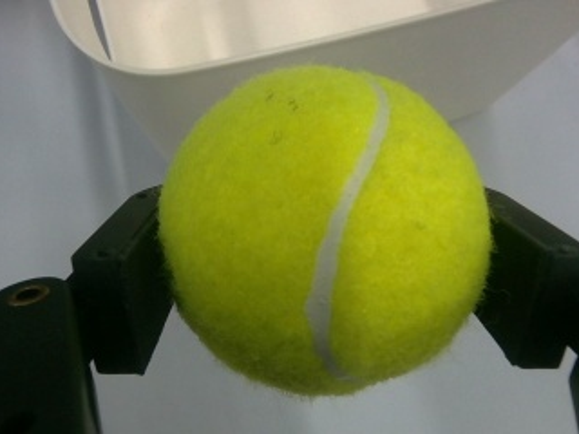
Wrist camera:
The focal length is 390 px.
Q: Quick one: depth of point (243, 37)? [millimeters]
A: 294 mm
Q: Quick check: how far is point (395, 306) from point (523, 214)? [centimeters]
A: 4 cm
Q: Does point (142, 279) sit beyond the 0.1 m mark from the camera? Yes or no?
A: no
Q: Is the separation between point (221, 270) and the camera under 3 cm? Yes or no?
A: no
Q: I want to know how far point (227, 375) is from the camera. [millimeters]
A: 240 mm
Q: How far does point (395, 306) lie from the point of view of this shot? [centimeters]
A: 6 cm
